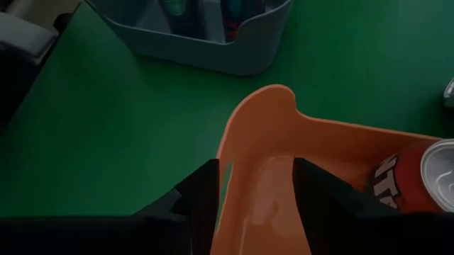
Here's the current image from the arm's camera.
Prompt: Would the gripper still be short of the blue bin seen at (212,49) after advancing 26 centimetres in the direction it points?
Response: no

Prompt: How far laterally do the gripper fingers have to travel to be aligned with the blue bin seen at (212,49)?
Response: 3.1 centimetres left

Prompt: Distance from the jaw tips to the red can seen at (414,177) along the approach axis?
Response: 2.8 centimetres

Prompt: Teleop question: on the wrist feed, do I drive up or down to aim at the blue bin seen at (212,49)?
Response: up

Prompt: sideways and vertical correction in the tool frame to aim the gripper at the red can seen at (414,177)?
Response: 10.5 centimetres right and 2.3 centimetres down

